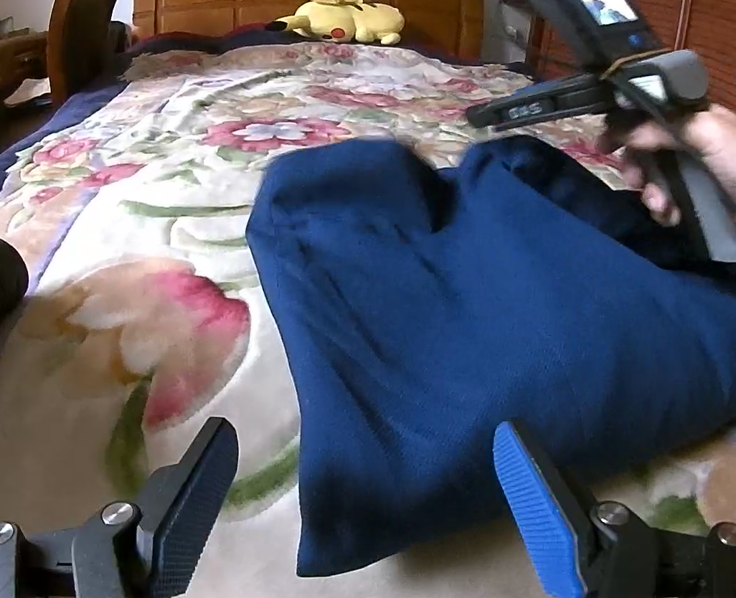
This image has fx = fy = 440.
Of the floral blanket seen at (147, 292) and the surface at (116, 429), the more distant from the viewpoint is the floral blanket seen at (147, 292).
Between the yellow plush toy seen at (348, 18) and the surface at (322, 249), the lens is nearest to the surface at (322, 249).
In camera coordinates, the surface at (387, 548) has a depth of 5 in.
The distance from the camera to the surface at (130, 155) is 19 in.
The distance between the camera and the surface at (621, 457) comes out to 6 in.
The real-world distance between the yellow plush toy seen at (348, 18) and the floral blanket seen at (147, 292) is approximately 55 in.
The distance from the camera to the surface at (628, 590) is 2 in.
